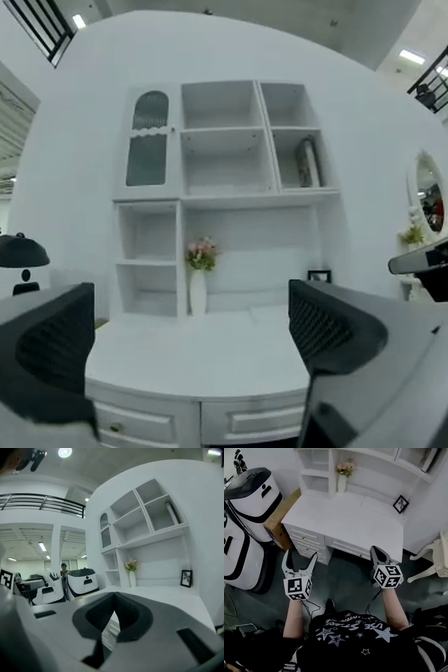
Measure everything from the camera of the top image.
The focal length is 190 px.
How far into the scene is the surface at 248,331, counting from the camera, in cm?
67.0 centimeters.
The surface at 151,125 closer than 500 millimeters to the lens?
No.
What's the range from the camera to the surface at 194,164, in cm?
101.5 centimeters.
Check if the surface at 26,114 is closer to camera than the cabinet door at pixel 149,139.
No.
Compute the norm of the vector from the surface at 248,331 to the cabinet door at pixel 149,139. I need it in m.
0.892 meters.
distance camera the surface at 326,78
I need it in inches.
45.5 inches.
